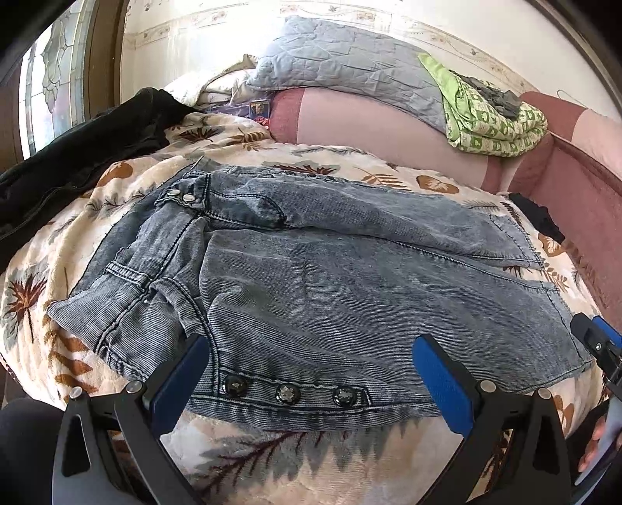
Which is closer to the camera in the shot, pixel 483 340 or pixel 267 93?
pixel 483 340

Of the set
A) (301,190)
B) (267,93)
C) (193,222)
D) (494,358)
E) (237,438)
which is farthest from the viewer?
(267,93)

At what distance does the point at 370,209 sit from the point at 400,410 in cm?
19.3

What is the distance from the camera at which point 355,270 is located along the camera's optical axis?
0.212 m

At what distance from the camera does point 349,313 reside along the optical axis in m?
0.174

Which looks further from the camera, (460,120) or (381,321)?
(460,120)

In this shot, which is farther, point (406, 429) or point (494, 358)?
point (494, 358)

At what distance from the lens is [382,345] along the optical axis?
6.19 inches

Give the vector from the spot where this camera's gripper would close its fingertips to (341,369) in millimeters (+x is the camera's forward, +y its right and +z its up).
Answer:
(6, 20, -28)

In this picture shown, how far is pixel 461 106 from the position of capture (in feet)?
1.422

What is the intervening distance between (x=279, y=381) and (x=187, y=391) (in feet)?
0.191

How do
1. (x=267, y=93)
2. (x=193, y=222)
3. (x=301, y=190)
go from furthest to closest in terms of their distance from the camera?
(x=267, y=93) → (x=301, y=190) → (x=193, y=222)

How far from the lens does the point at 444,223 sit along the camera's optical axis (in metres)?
0.305

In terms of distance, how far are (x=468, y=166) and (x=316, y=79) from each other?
529mm

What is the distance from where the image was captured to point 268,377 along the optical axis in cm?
12.4

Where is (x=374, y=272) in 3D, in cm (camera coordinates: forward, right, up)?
(21.5, 5.9, -0.5)

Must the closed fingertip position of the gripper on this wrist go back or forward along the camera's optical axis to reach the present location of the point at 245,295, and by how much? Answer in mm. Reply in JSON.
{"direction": "forward", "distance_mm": 26}

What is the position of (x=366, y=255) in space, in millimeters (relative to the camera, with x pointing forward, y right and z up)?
(232, 55, 12)

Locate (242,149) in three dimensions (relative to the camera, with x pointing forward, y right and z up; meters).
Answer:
(0.467, -0.149, 0.260)

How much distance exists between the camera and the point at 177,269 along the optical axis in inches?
6.30

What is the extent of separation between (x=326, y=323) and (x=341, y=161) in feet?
1.378

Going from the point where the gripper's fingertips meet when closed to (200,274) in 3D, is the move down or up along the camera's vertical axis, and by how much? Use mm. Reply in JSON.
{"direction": "up", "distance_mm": 30}

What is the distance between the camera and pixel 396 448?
4.30 inches

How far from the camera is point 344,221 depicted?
0.243m

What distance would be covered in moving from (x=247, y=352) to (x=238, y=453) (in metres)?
0.064

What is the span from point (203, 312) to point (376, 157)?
58.1 cm

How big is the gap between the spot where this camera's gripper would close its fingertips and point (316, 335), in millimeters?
25
